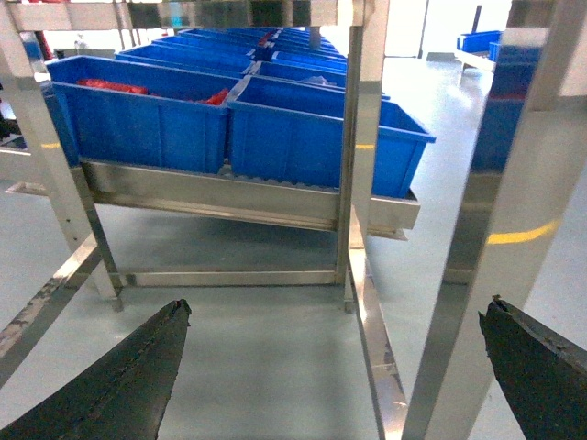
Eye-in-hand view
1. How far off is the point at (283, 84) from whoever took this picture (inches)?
About 44 inches.
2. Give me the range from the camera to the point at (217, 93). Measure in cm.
The point at (217, 93) sits about 109 centimetres away.
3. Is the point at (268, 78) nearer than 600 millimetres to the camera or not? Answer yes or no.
no
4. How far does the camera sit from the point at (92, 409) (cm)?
Roughly 7 centimetres from the viewpoint.
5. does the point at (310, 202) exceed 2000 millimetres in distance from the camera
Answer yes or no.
no
